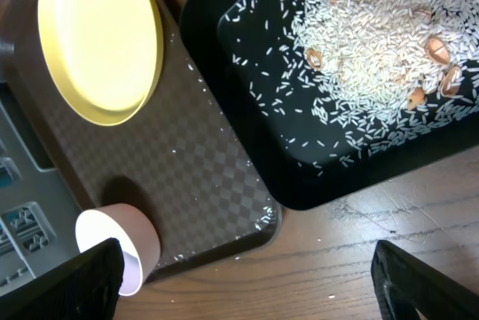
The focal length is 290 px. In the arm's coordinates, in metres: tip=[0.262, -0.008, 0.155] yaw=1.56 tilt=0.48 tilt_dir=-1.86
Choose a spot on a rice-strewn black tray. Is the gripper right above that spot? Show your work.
Rice-strewn black tray: at (302, 189)
Where the gripper would land: (335, 148)
Offset right in the image ≈ -0.022 m
Offset up in the image ≈ -0.038 m
Image right, in the arm's axes = (cos(yaw), sin(yaw)) = (cos(1.56), sin(1.56)) = (0.011, 1.000)
Image up, in the arm's axes = (-sin(yaw), cos(yaw)) = (-1.000, 0.011)
Move = offset right × image right + offset up × image up = -0.022 × (0.011, 1.000) + (-0.038) × (-1.000, 0.011) = (0.038, -0.022) m
Target = tip + move = (0.262, -0.008) + (0.038, -0.022) = (0.300, -0.030) m
Distance to move = √(0.038² + (-0.022)²) = 0.044 m
Lined up (within 0.02 m)? 0.044 ≥ 0.02, so no
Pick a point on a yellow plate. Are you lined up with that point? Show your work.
Yellow plate: at (101, 36)
Where the gripper would land: (335, 148)
Offset right in the image ≈ -0.260 m
Offset up in the image ≈ 0.095 m
Image right, in the arm's axes = (cos(yaw), sin(yaw)) = (cos(1.56), sin(1.56)) = (0.011, 1.000)
Image up, in the arm's axes = (-sin(yaw), cos(yaw)) = (-1.000, 0.011)
Move = offset right × image right + offset up × image up = -0.260 × (0.011, 1.000) + 0.095 × (-1.000, 0.011) = (-0.098, -0.259) m
Target = tip + move = (0.262, -0.008) + (-0.098, -0.259) = (0.164, -0.267) m
Distance to move = √((-0.098)² + (-0.259)²) = 0.277 m
Lined up (within 0.02 m)? 0.277 ≥ 0.02, so no
